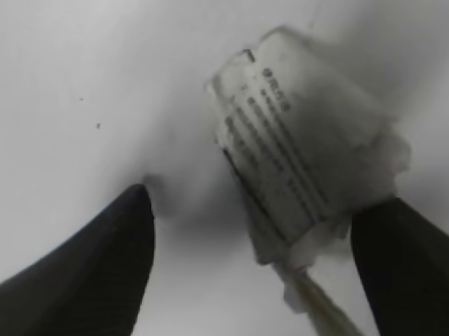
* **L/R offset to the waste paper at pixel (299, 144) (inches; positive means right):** 0.4
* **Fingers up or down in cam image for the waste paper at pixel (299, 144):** up
